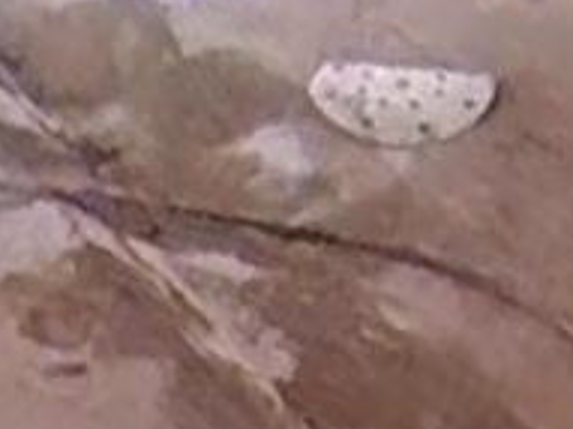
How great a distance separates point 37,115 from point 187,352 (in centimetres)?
34.3

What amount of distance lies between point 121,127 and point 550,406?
47.5 centimetres

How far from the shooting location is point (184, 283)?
1.264 m

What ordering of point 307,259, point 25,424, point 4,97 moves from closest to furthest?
point 25,424, point 307,259, point 4,97

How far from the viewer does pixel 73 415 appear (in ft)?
3.698

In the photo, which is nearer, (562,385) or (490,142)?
(562,385)

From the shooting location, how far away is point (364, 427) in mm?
1129

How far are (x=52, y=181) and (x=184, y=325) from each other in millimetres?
189

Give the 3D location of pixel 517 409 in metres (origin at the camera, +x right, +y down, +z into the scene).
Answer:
(0.146, 0.124, 1.128)

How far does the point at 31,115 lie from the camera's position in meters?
1.454

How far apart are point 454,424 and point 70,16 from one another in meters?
0.634

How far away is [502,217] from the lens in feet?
4.209

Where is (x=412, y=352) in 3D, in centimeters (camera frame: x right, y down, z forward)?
(8.4, 9.2, 118.7)

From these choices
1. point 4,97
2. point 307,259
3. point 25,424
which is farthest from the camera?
point 4,97

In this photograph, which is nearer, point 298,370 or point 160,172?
point 298,370

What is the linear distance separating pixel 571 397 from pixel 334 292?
7.44 inches

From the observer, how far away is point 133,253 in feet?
4.215

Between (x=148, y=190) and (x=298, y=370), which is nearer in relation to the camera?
(x=298, y=370)

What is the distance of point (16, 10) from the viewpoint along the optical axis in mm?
1589

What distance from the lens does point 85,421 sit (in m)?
1.123

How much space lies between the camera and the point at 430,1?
61.85 inches

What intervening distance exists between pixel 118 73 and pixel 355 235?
1.094 ft

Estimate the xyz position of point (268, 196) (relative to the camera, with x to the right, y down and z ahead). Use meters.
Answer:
(-0.013, -0.014, 1.344)
